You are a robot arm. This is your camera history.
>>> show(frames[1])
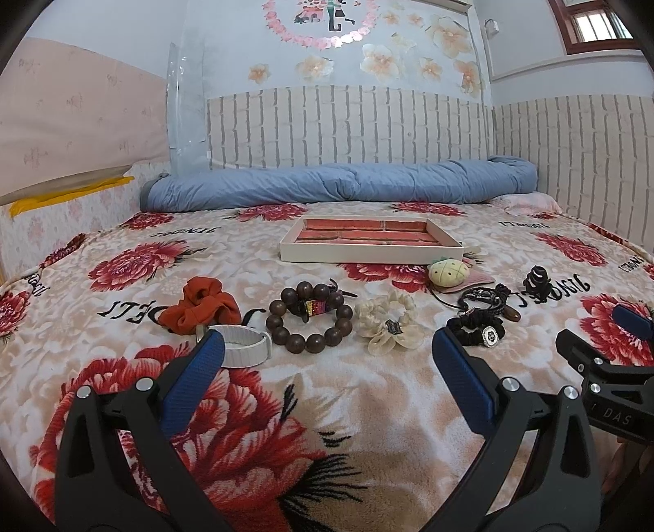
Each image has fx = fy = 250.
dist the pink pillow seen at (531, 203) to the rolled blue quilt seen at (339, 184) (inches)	36
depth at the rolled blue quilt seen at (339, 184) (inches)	39
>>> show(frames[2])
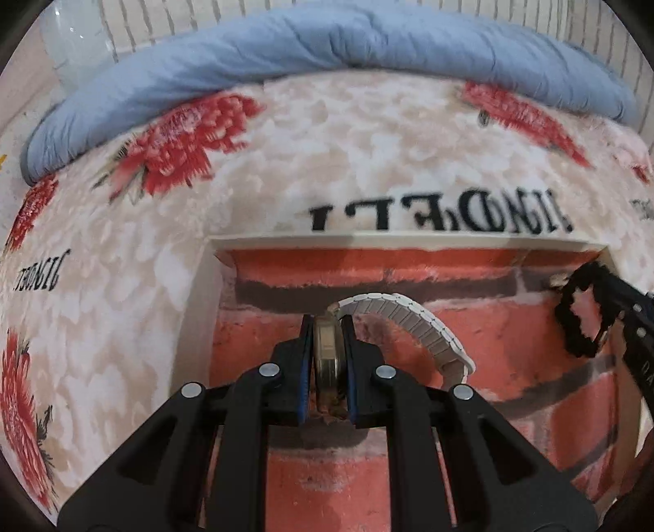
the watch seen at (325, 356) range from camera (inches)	3
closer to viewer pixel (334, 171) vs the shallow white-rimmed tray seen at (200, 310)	shallow white-rimmed tray seen at (200, 310)
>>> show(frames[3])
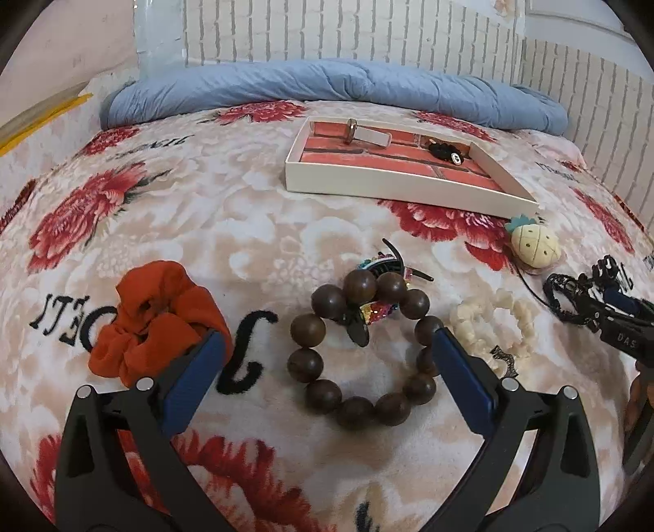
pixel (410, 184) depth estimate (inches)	10
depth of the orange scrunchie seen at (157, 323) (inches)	4
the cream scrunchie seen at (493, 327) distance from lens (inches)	6
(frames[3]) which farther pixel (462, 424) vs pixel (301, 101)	pixel (301, 101)
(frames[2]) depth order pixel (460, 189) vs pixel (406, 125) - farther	pixel (406, 125)
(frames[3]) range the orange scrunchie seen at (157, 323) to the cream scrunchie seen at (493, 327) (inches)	9
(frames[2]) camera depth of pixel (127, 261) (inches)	7
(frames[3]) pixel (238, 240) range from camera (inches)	8
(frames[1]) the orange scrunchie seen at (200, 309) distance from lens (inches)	10
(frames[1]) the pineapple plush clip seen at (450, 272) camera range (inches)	13
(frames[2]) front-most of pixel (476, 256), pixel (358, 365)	pixel (358, 365)
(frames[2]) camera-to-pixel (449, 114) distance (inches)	11
